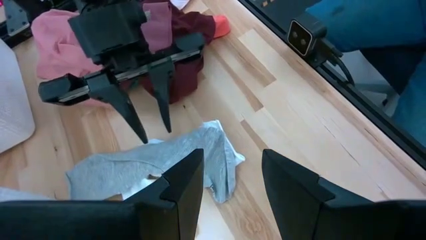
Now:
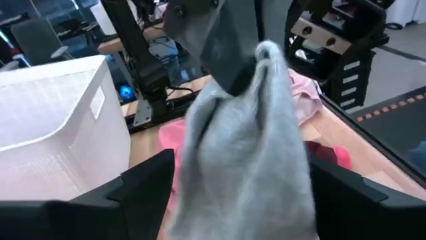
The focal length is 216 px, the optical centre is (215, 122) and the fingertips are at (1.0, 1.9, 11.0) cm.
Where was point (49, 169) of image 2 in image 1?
out of view
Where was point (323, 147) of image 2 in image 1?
[202, 15]
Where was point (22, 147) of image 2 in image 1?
out of view
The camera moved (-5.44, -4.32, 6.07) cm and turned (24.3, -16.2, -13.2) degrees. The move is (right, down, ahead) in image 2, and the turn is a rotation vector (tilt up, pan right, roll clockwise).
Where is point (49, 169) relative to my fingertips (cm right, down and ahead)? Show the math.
Match in image 1: out of view, so can't triangulate
Depth by eye ≈ 24.9 cm
Right of the camera ≈ -19.3 cm
Down from the camera ≈ 5.6 cm
From the fingertips = (right, down, depth) − fingertips = (-19.3, 5.6, 24.9) − (1.0, 1.9, 11.0) = (-20.3, 3.7, 13.9) cm
Is that point where the fingertips would close? no
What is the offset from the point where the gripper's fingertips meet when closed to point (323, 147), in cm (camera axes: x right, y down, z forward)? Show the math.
Match in image 1: (202, 15)
Lens distortion: small
With the camera's turn undone = (202, 15) rotated by (-24.3, 16.2, 13.2) degrees = (276, 119)
Shift in x = 276 − 323 = -47 px
Pixels from centre = 276 − 215 = 61 px
Depth = (focal length × move right − pixels from centre × move ahead) / shift = (216 × (-5.44) − 61 × 6.07) / (-47) = (-1175.04 − 370.27) / (-47) = -1545.31 / (-47) = 32.9 cm
Right of the camera = (x − centre x) × depth / focal length = (323 − 215) × 32.9 / 216 = 16.4 cm
Down from the camera = (y − centre y) × depth / focal length = (147 − 122) × 32.9 / 216 = 3.8 cm
From the fingertips = (right, down, depth) − fingertips = (16.4, 3.8, 32.9) − (1.0, 1.9, 11.0) = (15.4, 1.9, 21.9) cm
Is that point where the fingertips would close? no
